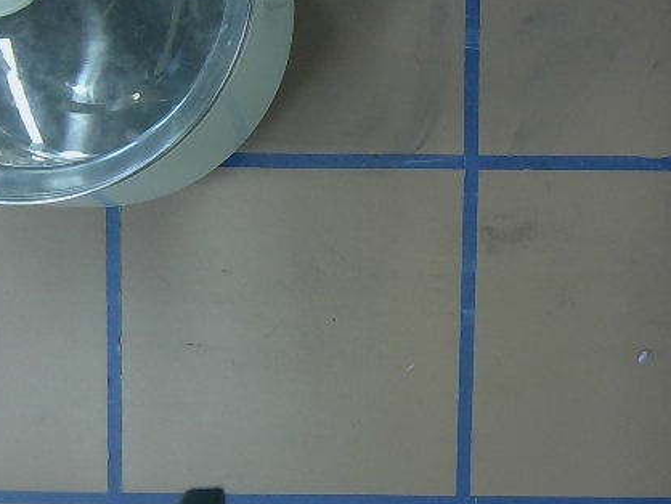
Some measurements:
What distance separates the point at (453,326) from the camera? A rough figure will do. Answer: 51 cm.
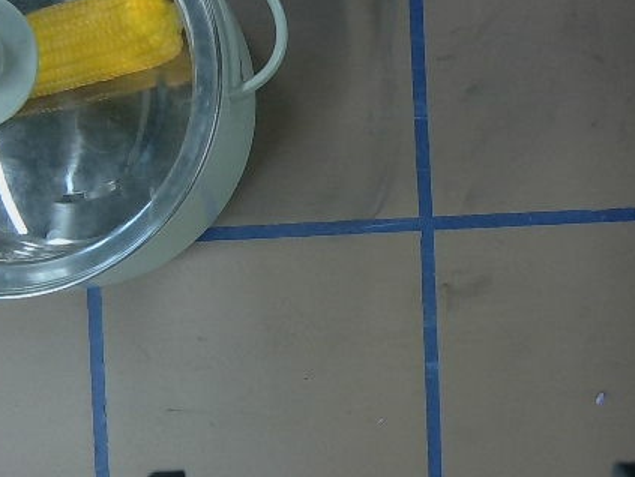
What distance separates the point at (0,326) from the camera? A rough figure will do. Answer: 52 cm.
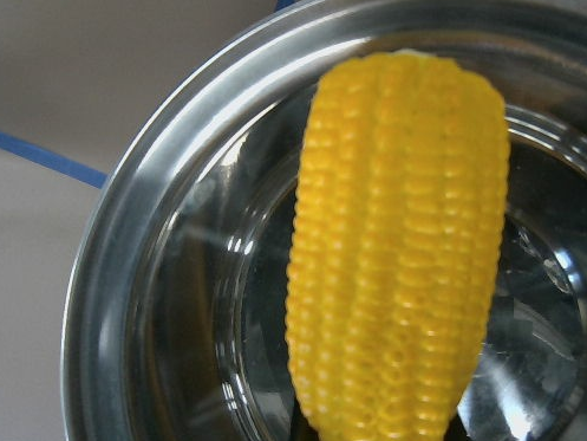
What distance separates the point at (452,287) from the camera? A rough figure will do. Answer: 13 cm.
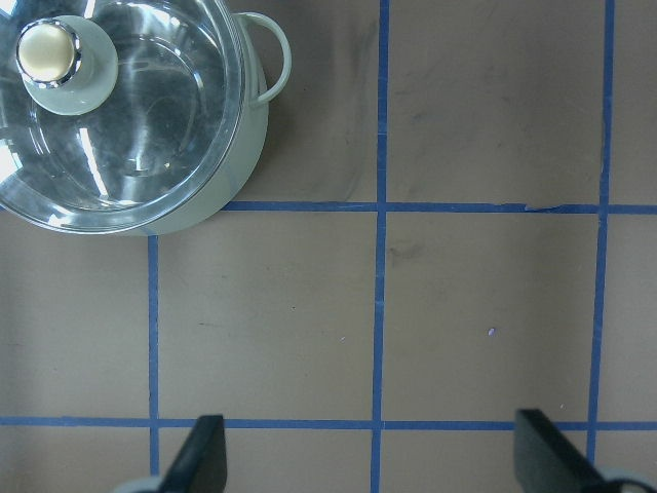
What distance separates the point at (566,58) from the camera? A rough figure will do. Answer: 49 cm.
